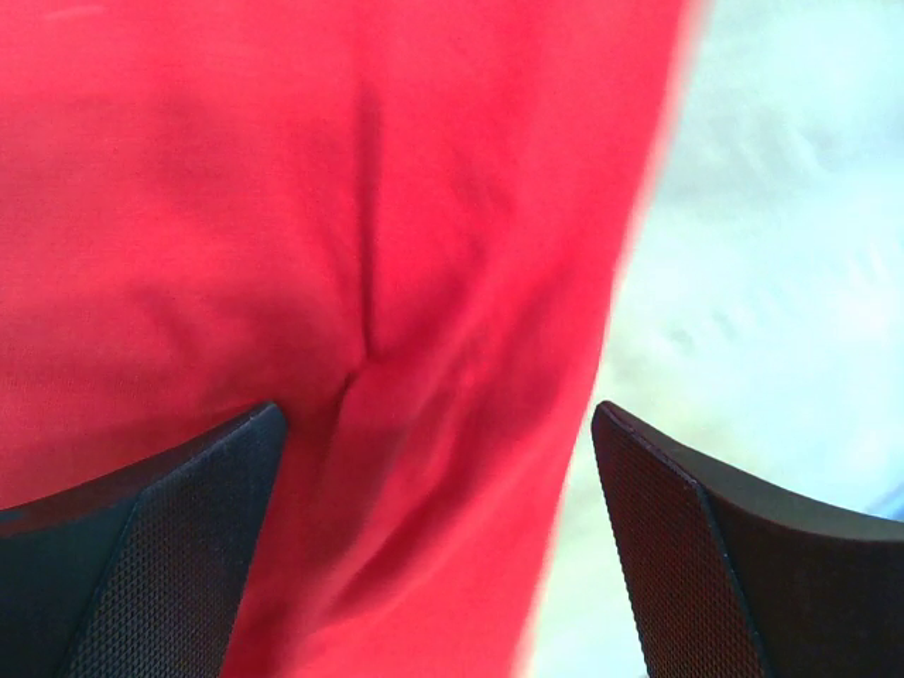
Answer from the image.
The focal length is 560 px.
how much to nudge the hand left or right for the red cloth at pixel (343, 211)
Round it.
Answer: Taken left-right from the claw, the red cloth at pixel (343, 211) is located 2 cm to the left.
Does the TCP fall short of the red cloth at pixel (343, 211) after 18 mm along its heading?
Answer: Yes.
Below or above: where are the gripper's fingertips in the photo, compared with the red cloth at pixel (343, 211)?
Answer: The gripper's fingertips appear below the red cloth at pixel (343, 211) in the photo.
